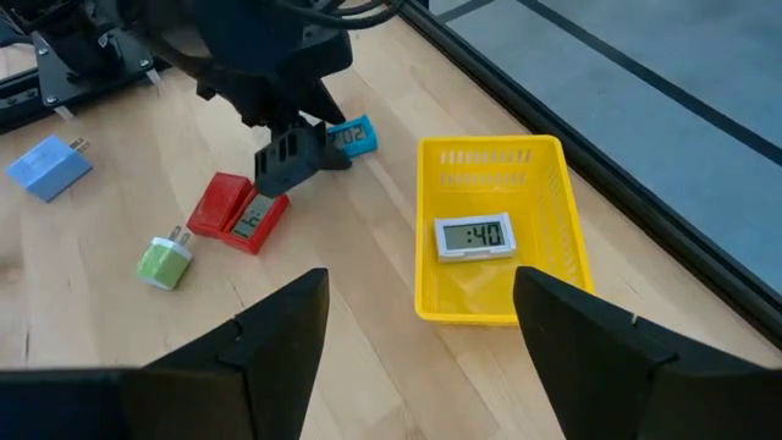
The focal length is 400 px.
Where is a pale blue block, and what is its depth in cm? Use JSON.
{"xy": [53, 165], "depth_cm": 38.8}
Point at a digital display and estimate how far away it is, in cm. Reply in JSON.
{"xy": [482, 234], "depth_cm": 31.7}
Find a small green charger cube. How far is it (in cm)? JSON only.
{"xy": [164, 263], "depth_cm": 32.1}
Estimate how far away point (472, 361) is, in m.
0.29
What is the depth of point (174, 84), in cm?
48.0
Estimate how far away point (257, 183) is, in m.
0.30
